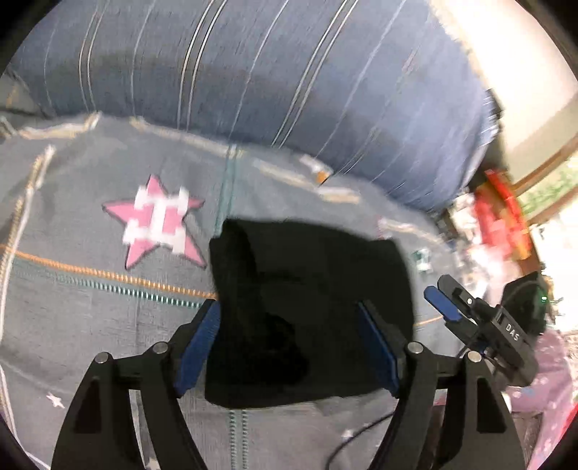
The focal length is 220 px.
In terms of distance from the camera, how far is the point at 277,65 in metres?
0.224

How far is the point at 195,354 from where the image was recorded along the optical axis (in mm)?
75

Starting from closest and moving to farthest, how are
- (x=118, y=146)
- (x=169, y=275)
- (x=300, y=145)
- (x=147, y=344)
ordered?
(x=147, y=344)
(x=169, y=275)
(x=118, y=146)
(x=300, y=145)

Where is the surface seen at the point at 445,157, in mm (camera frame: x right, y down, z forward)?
(415, -222, 447)

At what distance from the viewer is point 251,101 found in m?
0.257

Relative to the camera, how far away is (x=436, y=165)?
456 mm

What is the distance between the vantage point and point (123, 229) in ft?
0.520

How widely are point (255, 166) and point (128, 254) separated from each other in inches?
8.06

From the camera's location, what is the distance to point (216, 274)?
0.176m

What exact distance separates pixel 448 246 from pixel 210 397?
76.3 centimetres

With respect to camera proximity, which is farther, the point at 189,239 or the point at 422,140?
the point at 422,140

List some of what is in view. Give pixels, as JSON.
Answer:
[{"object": "grey-blue quilted bedspread", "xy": [90, 318]}]

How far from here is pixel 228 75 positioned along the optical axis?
0.218 meters

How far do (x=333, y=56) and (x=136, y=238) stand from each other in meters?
0.333

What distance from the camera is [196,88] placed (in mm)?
216

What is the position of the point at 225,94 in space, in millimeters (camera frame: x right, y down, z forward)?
(-81, -193, 238)

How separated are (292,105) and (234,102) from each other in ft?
0.275

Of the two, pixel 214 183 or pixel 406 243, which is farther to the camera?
pixel 406 243
